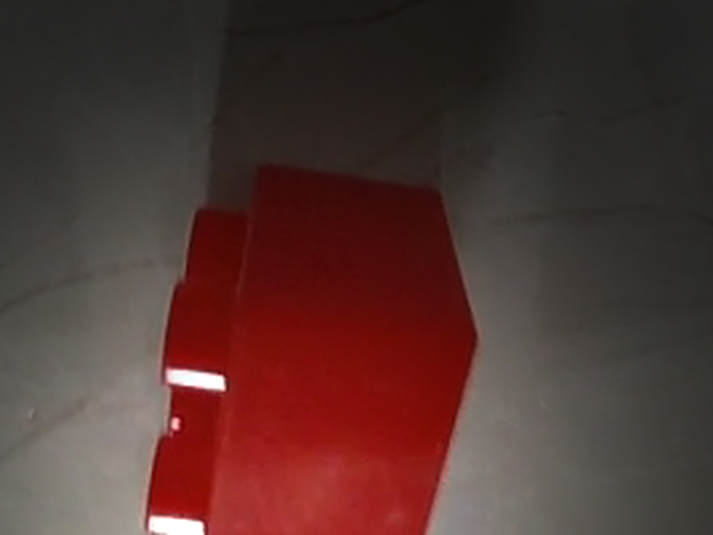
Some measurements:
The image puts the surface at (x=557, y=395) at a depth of five inches.
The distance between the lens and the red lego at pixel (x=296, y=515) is three inches.
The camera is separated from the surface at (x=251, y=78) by four inches.
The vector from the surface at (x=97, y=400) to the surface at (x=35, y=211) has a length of one inch.
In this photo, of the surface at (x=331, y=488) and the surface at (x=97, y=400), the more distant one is the surface at (x=97, y=400).
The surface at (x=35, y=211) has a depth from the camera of four inches.
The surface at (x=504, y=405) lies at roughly five inches from the camera.
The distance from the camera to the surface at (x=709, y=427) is five inches.
